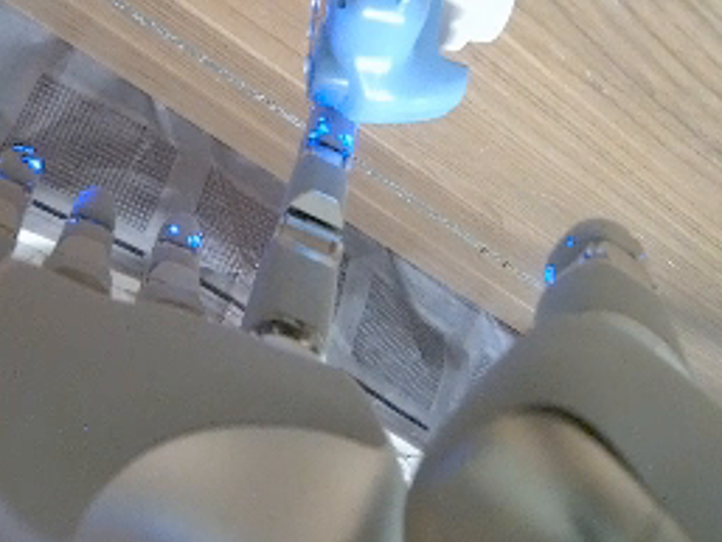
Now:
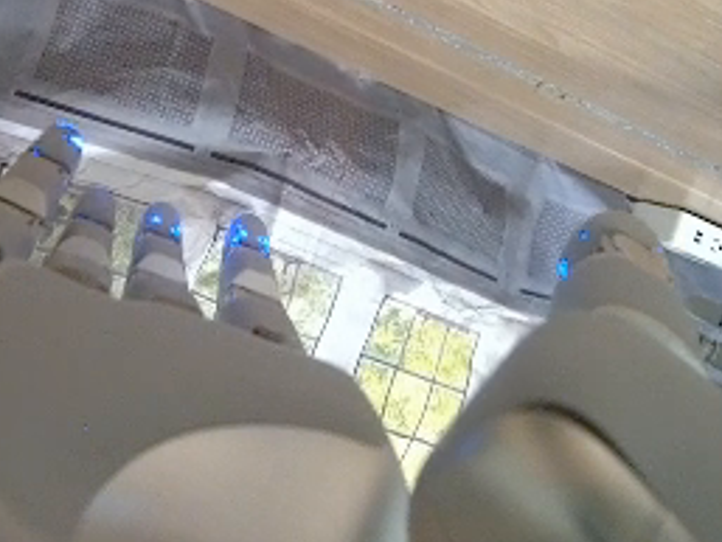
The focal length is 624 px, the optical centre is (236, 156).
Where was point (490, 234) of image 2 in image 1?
[425, 381]
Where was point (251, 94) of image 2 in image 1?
[208, 209]
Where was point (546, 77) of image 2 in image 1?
[489, 244]
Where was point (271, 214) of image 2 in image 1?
hidden
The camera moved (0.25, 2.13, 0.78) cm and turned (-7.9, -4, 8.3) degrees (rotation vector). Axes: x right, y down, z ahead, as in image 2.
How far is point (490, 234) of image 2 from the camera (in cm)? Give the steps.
Match in image 1: (425, 381)
Lens distortion: small, but non-square pixels can throw off triangulation
Depth ~ 81.1 cm
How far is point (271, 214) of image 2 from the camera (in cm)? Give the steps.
Match in image 1: hidden, so can't triangulate
Depth ~ 66.7 cm
